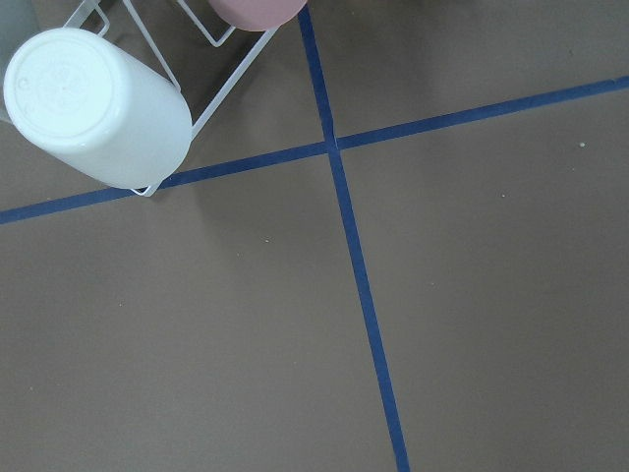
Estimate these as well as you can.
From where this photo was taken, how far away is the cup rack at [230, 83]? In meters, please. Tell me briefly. The distance between the lens and the cup rack at [230, 83] is 0.359m.
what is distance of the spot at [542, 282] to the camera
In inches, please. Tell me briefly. The range from the camera to the spot at [542, 282] is 14.3in.
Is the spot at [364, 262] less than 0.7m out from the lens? yes
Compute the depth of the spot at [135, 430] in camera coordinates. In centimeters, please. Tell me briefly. From the lens, the spot at [135, 430] is about 35.8cm away.
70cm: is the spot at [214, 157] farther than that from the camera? no
